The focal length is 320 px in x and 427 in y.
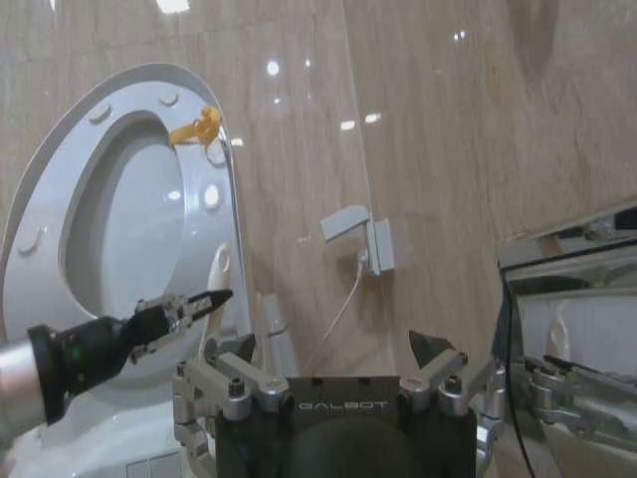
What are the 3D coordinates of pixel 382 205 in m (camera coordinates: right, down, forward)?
(0.142, -0.065, 0.762)

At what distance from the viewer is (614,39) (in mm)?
185

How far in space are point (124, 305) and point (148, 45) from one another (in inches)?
25.32

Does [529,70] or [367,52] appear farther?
[367,52]

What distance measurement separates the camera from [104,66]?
35.62 inches

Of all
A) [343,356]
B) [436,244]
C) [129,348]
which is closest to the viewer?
[129,348]

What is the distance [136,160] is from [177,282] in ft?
0.84

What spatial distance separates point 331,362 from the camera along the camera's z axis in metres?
0.85

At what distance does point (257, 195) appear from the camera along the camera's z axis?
2.942 feet

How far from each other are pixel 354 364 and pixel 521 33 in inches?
27.40

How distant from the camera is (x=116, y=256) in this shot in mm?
574

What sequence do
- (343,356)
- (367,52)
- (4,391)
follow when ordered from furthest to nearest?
(343,356) > (367,52) > (4,391)

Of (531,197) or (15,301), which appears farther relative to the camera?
(15,301)

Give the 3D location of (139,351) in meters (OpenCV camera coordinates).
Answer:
(-0.182, 0.081, 0.320)

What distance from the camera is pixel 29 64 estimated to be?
2.941 ft

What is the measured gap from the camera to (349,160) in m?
0.91

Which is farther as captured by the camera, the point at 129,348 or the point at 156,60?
the point at 156,60

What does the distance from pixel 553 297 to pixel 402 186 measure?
47.9 cm

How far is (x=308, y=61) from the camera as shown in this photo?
0.94 m

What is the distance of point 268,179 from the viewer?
0.90m

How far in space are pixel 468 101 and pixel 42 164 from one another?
28.04 inches

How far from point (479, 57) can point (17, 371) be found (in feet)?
1.51

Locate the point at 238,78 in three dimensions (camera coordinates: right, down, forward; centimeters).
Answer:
(-23.9, -35.1, 92.3)
